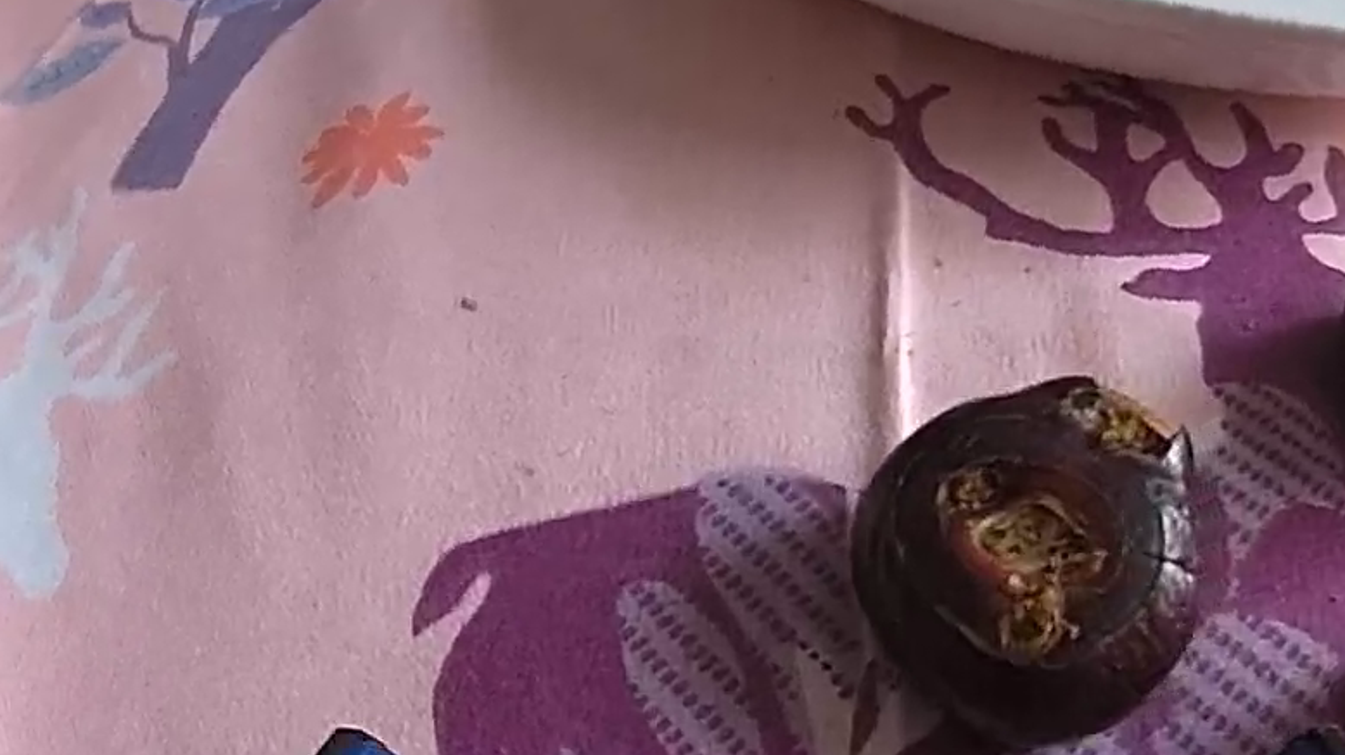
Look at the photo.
To get to the white plate near (1121, 0), what vertical direction in the photo does the dark wrinkled fruit near (1024, 531) need to move in?
Answer:
up
is the dark wrinkled fruit near (1024, 531) less than 2.2 centimetres across
Answer:
no
